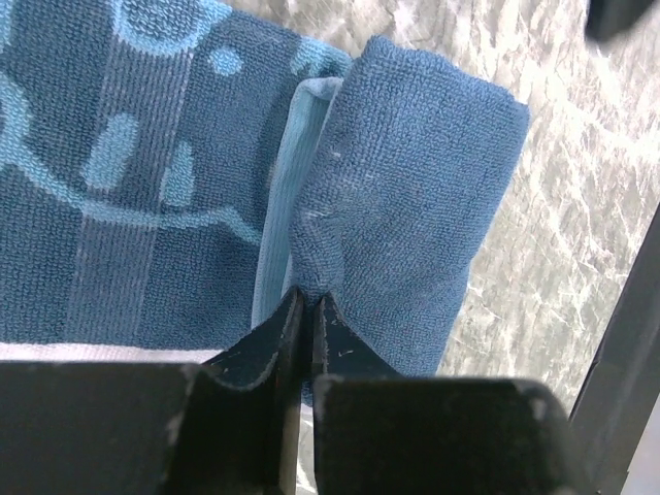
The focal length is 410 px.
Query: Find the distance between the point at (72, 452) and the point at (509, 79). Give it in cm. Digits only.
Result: 23.0
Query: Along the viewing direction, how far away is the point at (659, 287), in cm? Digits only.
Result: 32.4
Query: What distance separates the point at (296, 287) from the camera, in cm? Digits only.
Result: 13.6
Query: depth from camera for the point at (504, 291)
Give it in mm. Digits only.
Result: 238
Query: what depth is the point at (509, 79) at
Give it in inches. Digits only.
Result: 8.0
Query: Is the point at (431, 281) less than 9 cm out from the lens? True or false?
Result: false
